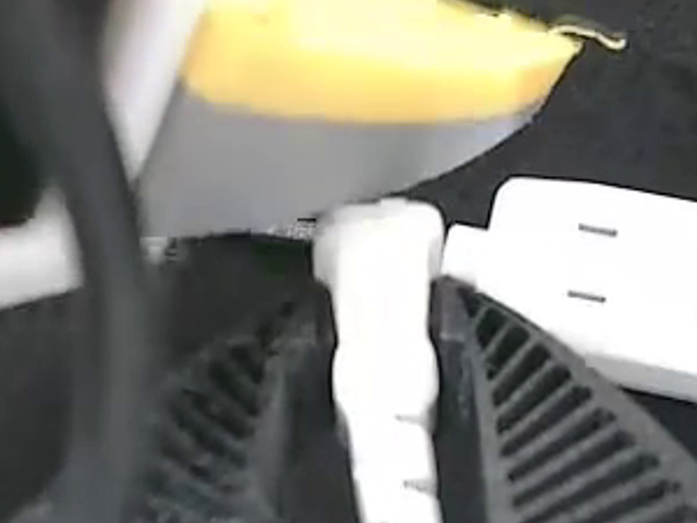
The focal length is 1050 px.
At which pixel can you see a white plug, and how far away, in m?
(386,403), 0.118 m

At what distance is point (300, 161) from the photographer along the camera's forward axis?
0.099 meters

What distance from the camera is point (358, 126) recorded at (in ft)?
0.326

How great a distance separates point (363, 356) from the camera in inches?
4.74

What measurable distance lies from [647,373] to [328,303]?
67 mm

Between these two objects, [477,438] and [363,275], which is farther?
[363,275]

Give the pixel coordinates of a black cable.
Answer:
(49, 89)

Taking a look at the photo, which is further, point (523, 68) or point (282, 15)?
point (523, 68)

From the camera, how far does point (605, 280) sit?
17.0 centimetres

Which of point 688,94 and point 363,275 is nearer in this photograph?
point 363,275

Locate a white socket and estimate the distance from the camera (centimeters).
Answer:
(626, 287), 17.0 centimeters

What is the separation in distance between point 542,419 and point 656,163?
0.111 metres

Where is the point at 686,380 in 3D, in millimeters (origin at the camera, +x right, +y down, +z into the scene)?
(54, 19, 167)

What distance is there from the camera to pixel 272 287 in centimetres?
19.5

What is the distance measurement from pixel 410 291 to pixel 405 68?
0.033 m

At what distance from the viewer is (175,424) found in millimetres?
105

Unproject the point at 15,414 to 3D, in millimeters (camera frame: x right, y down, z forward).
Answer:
(-56, 26, 190)

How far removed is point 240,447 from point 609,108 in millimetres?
129

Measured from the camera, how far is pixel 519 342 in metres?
0.118

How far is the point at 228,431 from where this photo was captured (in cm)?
10.5
